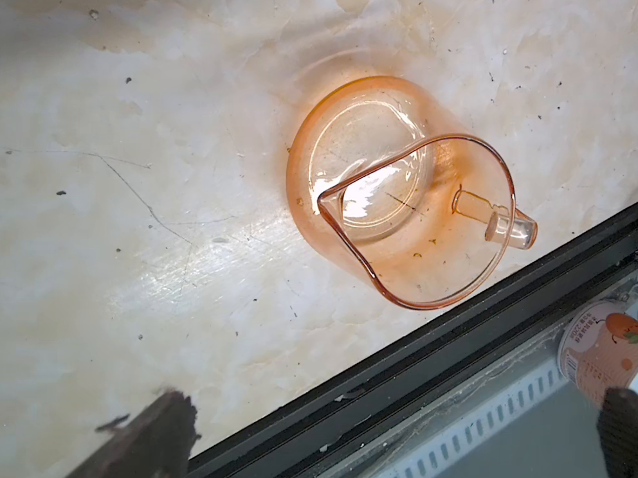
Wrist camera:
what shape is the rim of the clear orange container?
it's a rounded teardrop shape that comes to a point at the spout.
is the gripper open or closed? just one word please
open
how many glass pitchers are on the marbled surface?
there is one pitcher.
what depth is pixel column 634, row 37 at
No need to be exact.
Approximately 27 centimeters.
From the orange pitcher at column 404, row 189, how far is pixel column 8, row 427? No need to be exact.
Approximately 23 centimeters.
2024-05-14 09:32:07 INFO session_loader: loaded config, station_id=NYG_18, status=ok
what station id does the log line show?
it's NYG_18
Say the depth of the orange pitcher at column 404, row 189. No need to be exact.
Approximately 26 centimeters.
